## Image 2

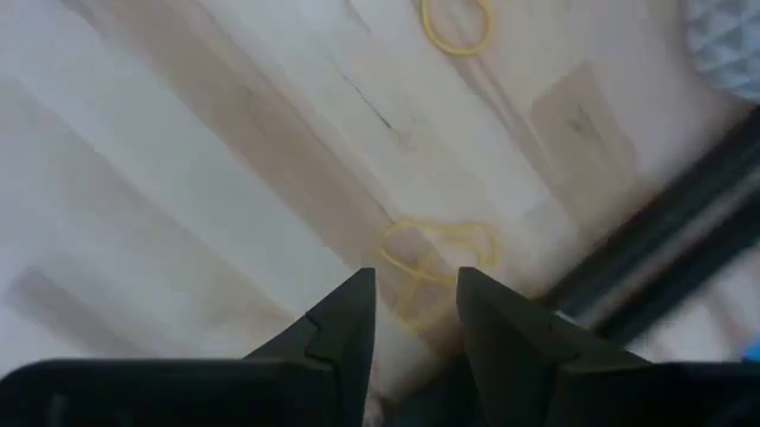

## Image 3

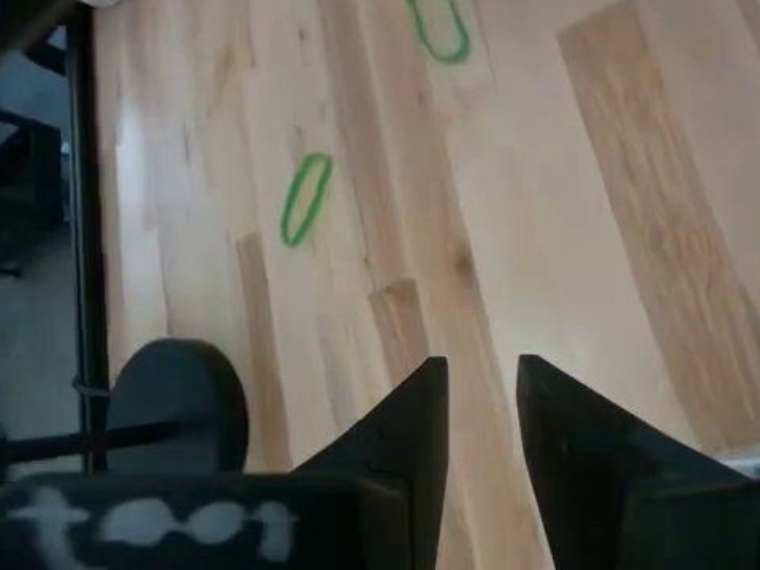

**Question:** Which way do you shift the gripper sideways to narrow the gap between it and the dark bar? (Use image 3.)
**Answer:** left

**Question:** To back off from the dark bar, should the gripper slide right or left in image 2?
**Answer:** left

